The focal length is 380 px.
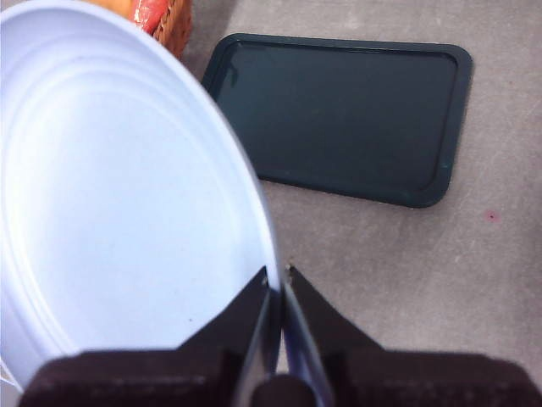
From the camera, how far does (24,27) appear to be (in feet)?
0.494

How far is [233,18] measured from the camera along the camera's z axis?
0.459m

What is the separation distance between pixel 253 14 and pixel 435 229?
32.0 centimetres

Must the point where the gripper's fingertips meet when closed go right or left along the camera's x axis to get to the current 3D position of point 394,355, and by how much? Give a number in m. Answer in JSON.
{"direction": "right", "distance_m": 0.017}

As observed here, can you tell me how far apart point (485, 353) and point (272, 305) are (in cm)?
23.7

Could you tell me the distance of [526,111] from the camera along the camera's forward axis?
0.330m

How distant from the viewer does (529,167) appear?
314 millimetres

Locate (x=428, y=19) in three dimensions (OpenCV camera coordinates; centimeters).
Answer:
(15.2, -18.4, 38.7)

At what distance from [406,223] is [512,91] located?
153 millimetres

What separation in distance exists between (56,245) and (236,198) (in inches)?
4.42

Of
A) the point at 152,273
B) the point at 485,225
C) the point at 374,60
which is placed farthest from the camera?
the point at 374,60

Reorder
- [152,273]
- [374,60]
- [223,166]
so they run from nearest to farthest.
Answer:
1. [223,166]
2. [152,273]
3. [374,60]

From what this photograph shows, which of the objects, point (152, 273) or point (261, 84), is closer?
point (152, 273)

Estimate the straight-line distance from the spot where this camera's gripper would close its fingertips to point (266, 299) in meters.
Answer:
0.020

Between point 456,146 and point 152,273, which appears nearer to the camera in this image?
point 152,273

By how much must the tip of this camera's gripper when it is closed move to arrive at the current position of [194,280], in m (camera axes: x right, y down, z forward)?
(-0.037, 0.004, 0.040)

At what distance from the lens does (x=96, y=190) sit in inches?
7.01

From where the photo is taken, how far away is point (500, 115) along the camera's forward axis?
13.18 inches

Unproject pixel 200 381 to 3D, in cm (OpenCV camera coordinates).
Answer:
(-1.1, 2.5, 5.3)

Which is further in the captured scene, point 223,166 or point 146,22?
point 146,22

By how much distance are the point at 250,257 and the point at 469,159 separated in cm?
25.9

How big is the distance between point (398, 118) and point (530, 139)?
0.355ft

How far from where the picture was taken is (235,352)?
72 mm

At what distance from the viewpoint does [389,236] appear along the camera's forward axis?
1.057 ft

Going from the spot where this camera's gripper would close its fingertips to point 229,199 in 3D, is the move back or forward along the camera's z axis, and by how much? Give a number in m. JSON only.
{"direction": "forward", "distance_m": 0.023}

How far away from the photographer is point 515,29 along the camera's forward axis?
1.181 ft

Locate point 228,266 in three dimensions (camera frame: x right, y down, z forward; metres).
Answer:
(-0.020, 0.026, 0.153)
